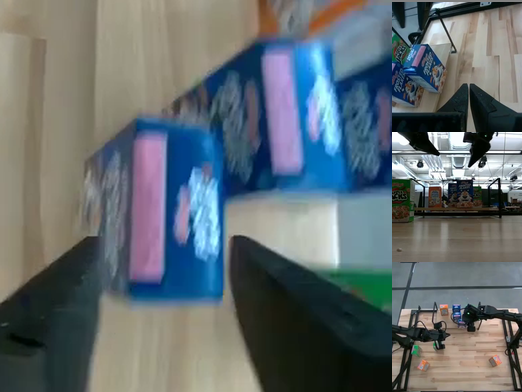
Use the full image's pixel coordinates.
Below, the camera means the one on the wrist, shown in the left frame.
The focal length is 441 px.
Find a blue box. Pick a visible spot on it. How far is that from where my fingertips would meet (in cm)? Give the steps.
Where the fingertips would meet: pixel (179, 260), depth: about 10.9 cm
Blue box: pixel (157, 208), depth: about 16.8 cm
Forward = object depth - fingertip depth = 16.8 - 10.9 = 5.9 cm
Right of the fingertips: about -0.2 cm
Down from the fingertips: about -1.0 cm
Straight-line distance = sqrt(forward^2 + right^2 + down^2) = sqrt(5.9^2 + (-0.2)^2 + (-1.0)^2) = 6.0 cm
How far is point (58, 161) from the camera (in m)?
0.326
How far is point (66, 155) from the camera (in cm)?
32.9
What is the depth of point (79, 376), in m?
0.083
